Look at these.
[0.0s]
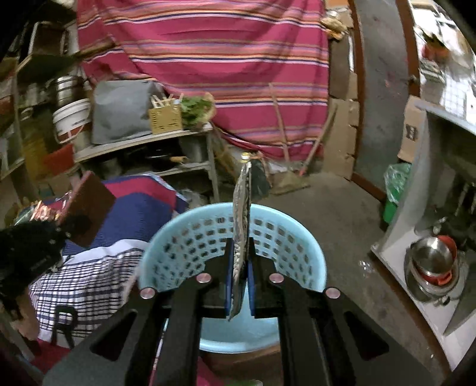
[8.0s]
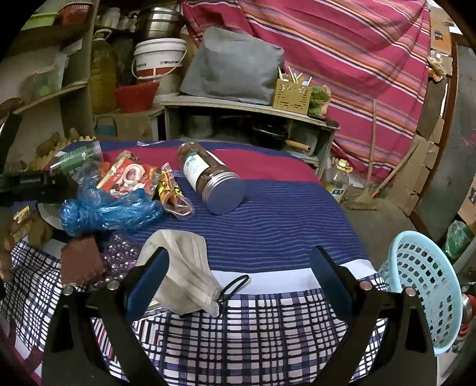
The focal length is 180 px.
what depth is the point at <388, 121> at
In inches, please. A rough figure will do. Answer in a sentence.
Seen from the camera, the point at <388, 121> lies at a depth of 37 inches.
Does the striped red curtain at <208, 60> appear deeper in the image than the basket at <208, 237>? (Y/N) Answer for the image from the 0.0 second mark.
Y
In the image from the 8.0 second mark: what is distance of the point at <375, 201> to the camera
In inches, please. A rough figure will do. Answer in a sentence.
Seen from the camera, the point at <375, 201> lies at a depth of 48 inches.
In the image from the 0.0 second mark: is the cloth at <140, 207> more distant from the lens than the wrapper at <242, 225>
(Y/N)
Y
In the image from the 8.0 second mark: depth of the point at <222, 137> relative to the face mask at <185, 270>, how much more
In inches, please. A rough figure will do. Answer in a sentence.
The additional distance from the camera to the point at <222, 137>, beyond the face mask at <185, 270>, is 29 inches.
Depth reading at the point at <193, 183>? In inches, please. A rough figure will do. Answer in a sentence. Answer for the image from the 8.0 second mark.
The photo places the point at <193, 183> at a depth of 10 inches.
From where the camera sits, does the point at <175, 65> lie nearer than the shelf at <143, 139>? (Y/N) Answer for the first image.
N
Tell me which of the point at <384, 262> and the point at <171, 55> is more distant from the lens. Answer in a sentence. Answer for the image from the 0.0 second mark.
From the camera's viewpoint, the farther of the point at <384, 262> and the point at <171, 55> is the point at <171, 55>.
